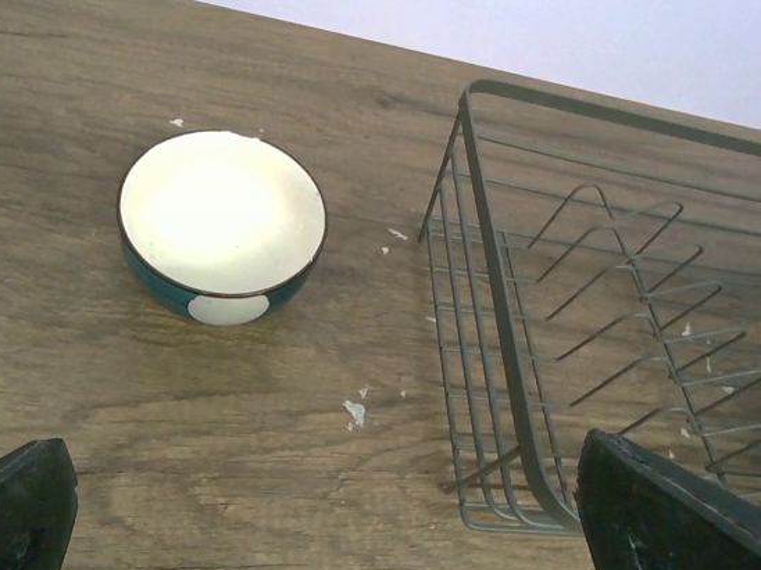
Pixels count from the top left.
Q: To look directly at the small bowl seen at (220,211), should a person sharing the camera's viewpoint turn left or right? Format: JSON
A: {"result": "left"}
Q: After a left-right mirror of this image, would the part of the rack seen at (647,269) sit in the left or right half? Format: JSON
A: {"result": "left"}
